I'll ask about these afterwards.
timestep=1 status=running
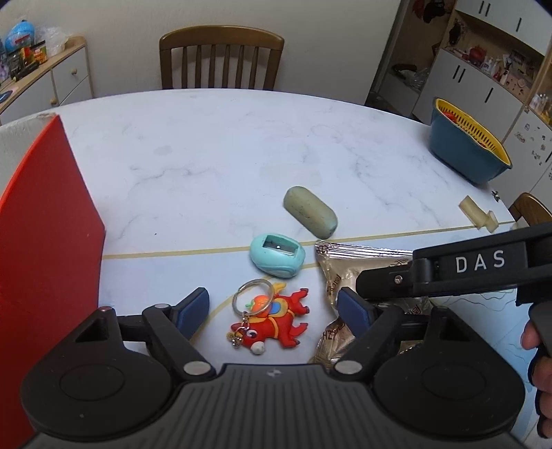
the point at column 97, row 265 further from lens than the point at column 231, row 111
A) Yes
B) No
B
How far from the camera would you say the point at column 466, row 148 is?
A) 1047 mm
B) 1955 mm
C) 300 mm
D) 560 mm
C
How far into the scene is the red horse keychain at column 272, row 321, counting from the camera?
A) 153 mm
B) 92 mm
A
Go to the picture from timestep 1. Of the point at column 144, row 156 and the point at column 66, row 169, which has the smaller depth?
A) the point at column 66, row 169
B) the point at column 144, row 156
A
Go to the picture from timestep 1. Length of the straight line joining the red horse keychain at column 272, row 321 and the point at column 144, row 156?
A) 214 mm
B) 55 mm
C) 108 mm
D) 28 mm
A
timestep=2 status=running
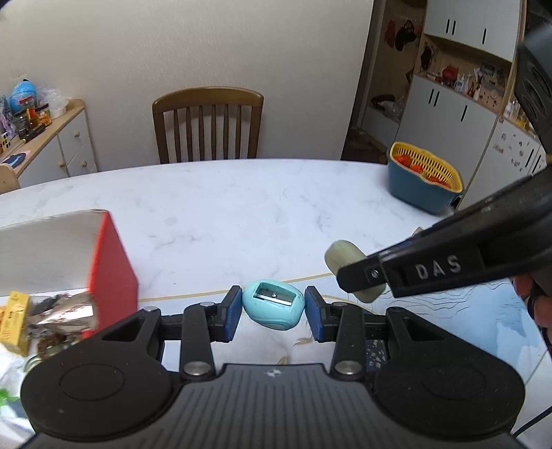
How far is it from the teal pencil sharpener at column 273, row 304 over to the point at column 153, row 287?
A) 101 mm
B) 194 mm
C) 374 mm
B
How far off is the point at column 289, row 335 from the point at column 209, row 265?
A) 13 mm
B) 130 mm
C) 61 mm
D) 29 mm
B
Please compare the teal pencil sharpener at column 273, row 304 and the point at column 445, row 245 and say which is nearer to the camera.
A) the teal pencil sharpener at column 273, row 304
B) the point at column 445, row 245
B
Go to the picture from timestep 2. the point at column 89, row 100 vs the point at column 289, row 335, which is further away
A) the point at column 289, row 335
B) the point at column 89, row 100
B
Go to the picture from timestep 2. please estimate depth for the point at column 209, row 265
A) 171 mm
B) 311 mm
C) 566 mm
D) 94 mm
B
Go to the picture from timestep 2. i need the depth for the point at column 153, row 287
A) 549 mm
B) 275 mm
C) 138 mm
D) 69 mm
B
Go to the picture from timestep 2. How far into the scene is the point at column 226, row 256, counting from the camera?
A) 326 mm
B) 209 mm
A
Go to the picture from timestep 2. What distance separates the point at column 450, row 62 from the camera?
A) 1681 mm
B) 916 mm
A
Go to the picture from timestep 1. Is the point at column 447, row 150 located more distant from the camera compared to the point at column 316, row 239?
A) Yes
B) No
A
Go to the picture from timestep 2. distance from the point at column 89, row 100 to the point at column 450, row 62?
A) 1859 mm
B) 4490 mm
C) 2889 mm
C
